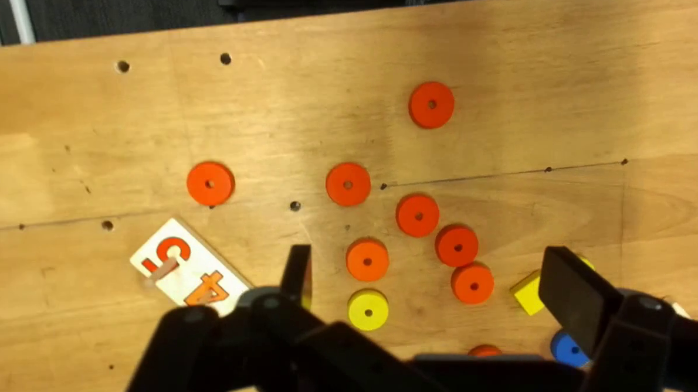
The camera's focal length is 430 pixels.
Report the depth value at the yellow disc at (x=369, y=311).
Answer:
15.2 inches
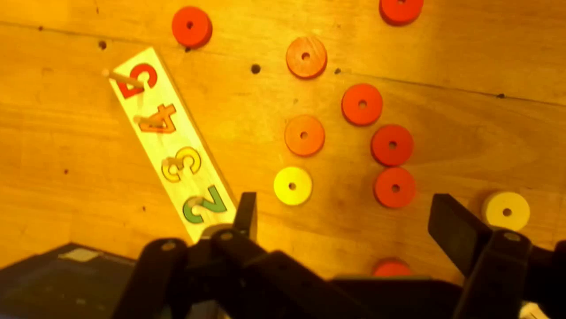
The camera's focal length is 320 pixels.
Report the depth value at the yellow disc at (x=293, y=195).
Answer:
11.9 inches
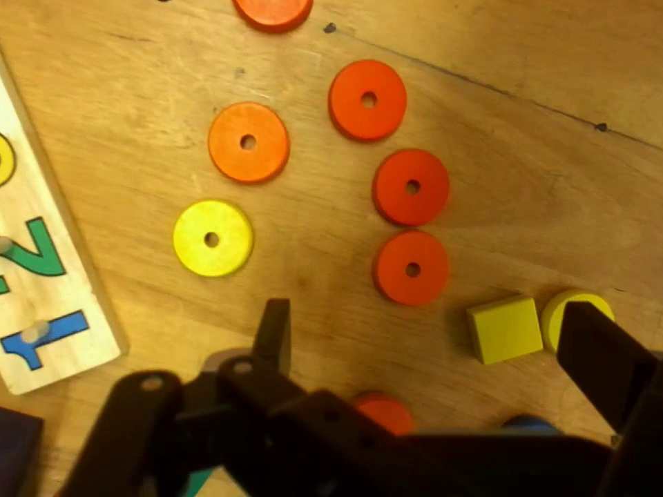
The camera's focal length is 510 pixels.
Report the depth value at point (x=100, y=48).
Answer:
9.1 inches
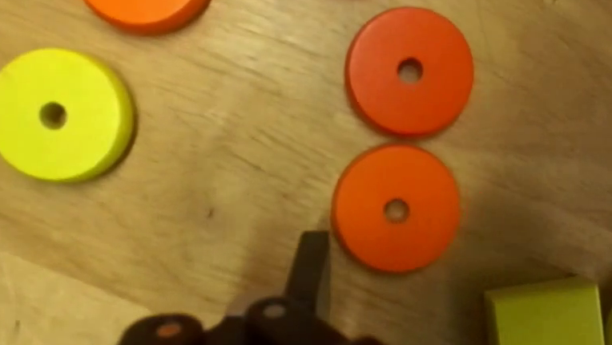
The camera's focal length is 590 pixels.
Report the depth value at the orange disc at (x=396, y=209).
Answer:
6.6 inches
